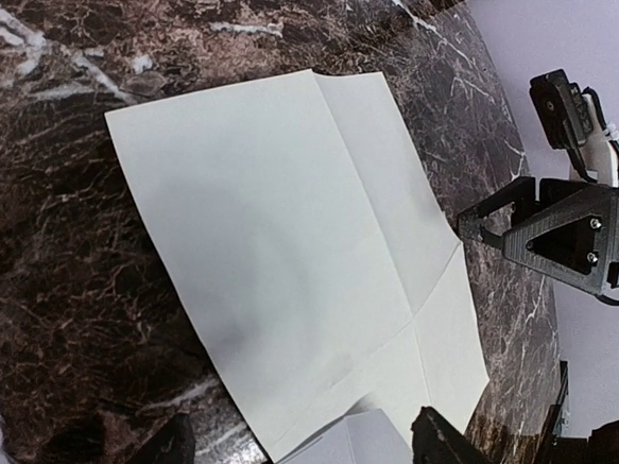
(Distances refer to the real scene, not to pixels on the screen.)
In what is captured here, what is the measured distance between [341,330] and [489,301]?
19.0cm

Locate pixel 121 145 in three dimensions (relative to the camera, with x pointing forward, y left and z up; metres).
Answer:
(0.106, 0.061, 0.028)

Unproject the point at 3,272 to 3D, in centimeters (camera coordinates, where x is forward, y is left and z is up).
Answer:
(7.5, 8.4, -1.1)

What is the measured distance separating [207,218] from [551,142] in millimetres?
245

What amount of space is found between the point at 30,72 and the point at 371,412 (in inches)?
7.83

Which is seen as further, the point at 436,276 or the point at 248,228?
the point at 436,276

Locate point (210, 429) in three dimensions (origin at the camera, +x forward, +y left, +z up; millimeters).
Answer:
(109, 33, -67)

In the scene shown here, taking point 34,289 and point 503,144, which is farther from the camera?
point 503,144

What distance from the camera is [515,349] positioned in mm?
324

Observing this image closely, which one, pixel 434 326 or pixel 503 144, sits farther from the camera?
pixel 503 144

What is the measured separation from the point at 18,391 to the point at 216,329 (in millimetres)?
68

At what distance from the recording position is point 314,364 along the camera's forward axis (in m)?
0.144

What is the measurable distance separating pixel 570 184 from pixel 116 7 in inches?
11.03

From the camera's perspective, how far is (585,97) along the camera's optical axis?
190 millimetres

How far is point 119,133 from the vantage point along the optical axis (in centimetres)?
10.6

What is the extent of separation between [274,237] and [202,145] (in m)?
0.045

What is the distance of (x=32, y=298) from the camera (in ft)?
0.262

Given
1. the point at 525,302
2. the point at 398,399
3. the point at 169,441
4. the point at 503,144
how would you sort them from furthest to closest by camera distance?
1. the point at 503,144
2. the point at 525,302
3. the point at 398,399
4. the point at 169,441

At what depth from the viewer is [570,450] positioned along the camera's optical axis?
36.7 centimetres

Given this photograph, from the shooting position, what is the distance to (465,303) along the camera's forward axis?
24.8 cm

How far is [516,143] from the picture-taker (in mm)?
460

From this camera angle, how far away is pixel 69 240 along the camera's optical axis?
90 millimetres

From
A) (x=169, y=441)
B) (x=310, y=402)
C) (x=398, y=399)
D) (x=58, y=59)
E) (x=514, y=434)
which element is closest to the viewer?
(x=169, y=441)
